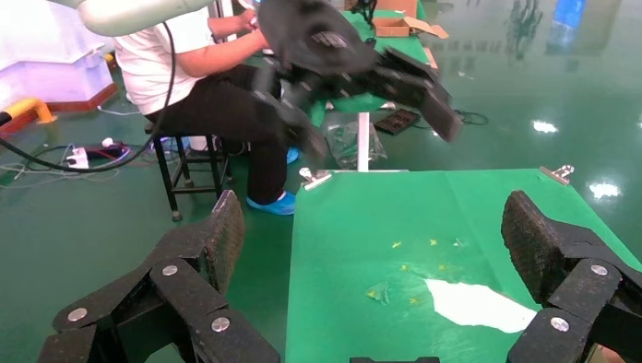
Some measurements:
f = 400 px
> Which is farther away in this picture, pixel (452, 201) or pixel (552, 162)?
pixel (552, 162)
> Pixel (552, 162) from pixel (620, 123), distance?
approximately 72 centimetres
> From this vantage point, how far off is pixel (620, 123)?
approximately 235 centimetres
> How much further away from here is pixel (74, 29) than pixel (626, 145)?
approximately 57 centimetres
